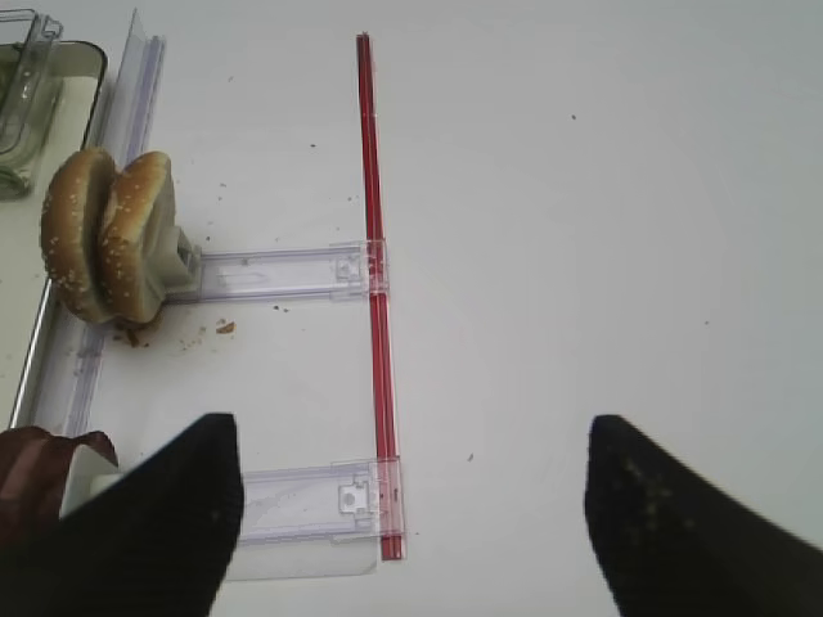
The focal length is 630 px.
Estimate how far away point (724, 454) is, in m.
0.34
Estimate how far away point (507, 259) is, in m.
0.40
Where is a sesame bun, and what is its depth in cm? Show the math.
Pixel: (75, 202)
Opposite edges: (74, 313), (79, 151)
Span in pixels = sqrt((79 - 74)^2 + (313 - 151)^2) = 162 px
Physical span ≈ 8.1 cm
Distance = focal length * physical span / span in pixels = 630 * 8.1 / 162 = 31.5 cm
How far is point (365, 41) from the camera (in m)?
0.51
